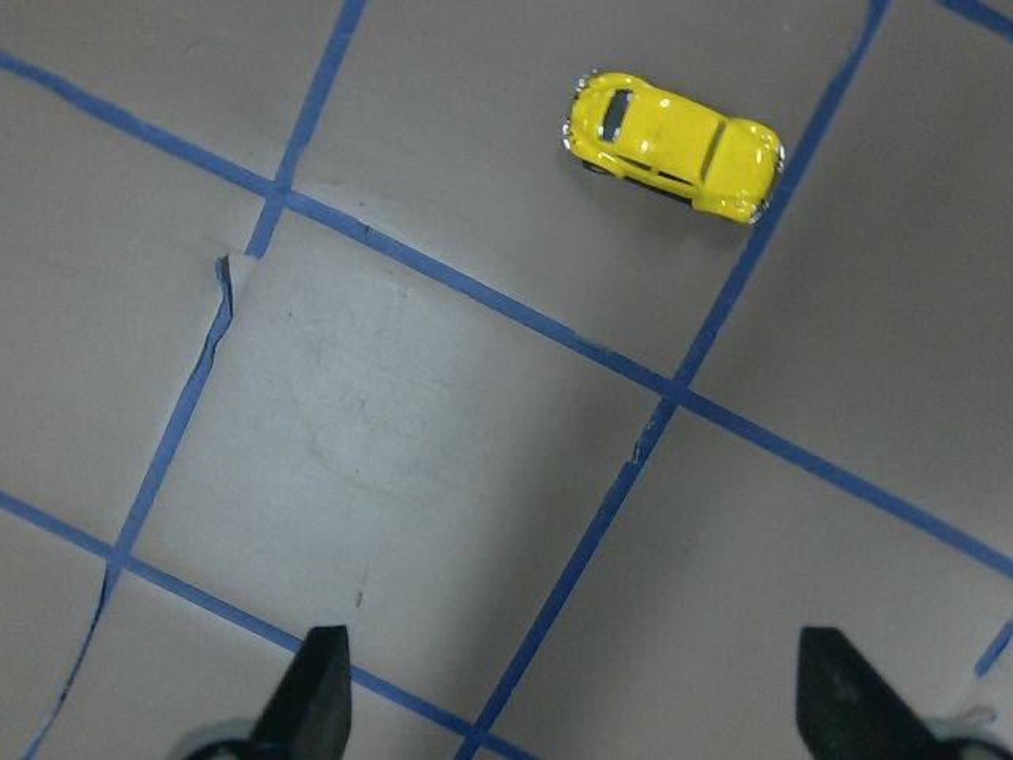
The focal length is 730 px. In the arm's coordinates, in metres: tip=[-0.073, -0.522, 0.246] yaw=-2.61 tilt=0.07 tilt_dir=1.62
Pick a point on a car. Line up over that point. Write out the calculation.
Car: pixel (630, 130)
Going straight down, the gripper lands at: (546, 412)
Gap right in the image: about 0.041 m
Gap up in the image: about 0.145 m
Image right, in the arm's axes = (cos(yaw), sin(yaw)) = (cos(-2.61), sin(-2.61)) = (-0.862, -0.507)
Image up, in the arm's axes = (-sin(yaw), cos(yaw)) = (0.507, -0.862)
Move = gap right * image right + gap up * image up = 0.041 * (-0.862, -0.507) + 0.145 * (0.507, -0.862) = (0.038, -0.146) m
Target = tip + move = (-0.073, -0.522) + (0.038, -0.146) = (-0.035, -0.668) m
Distance to move = sqrt(0.038^2 + (-0.146)^2) = 0.151 m
Lined up before the move (within 0.02 m)? 0.151 >= 0.02, so no
